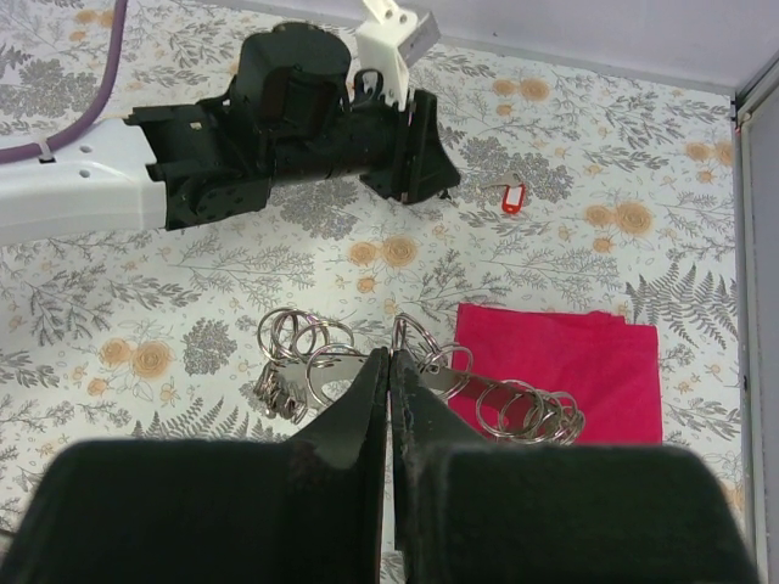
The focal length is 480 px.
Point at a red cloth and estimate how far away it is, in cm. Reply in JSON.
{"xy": [597, 358], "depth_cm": 47.7}
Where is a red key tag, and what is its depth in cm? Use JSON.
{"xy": [515, 194], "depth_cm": 56.9}
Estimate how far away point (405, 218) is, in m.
0.560
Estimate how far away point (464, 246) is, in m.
0.546
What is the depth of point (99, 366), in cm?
49.2
